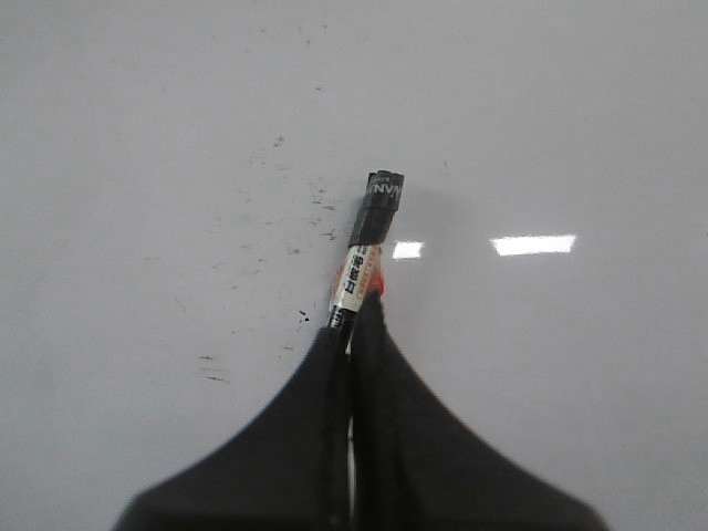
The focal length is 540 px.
Q: Distance of the whiteboard at (575,111) from the lens (centimeters)?
A: 33.1 cm
Q: Could you figure out which of the surface at (194,474) and the surface at (625,116) is farther away?
A: The surface at (625,116)
Q: Kindly provide the distance between the whiteboard at (575,111) and the surface at (133,363). [centimeters]
A: 30.4 cm
Q: camera to the surface at (70,210) distance pls
[centimeters]
A: 32.9 cm
Q: Determine the distance from the surface at (70,210) to the surface at (315,254). [centimeters]
A: 15.0 cm
